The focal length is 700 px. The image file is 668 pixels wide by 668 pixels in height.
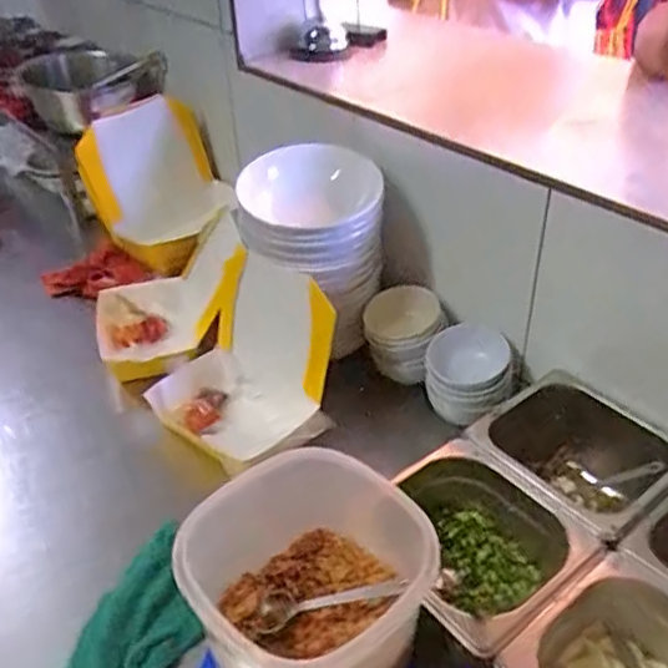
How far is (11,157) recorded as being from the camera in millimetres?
1544

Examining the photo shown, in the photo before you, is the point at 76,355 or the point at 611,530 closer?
the point at 611,530

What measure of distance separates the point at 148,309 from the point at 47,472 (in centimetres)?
29.4

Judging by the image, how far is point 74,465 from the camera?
921 mm

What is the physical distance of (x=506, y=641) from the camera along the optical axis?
1.767 ft

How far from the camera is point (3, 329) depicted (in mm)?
1378

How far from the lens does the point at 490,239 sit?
83.8 cm

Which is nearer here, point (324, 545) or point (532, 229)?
point (324, 545)

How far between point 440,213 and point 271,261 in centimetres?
21.8

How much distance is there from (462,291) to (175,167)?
59.6cm

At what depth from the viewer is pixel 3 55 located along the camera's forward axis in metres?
1.698

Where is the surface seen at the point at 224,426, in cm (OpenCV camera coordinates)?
(-13.5, 11.5, 86.5)

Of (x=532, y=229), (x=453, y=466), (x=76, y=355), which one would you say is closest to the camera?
(x=453, y=466)

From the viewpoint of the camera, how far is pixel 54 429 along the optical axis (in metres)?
0.898

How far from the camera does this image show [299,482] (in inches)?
22.11

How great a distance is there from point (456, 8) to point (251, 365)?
3.384 feet

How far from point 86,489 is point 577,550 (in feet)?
2.133

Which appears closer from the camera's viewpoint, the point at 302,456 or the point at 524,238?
the point at 302,456

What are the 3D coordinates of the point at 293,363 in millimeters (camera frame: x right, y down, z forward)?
(-50, 37, 873)

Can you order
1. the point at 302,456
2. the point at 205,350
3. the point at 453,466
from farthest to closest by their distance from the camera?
the point at 205,350
the point at 453,466
the point at 302,456

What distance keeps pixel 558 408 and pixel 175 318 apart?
0.625m

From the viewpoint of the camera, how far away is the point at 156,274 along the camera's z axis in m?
1.089

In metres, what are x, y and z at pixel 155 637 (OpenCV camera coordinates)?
(-0.159, 0.269, 0.622)
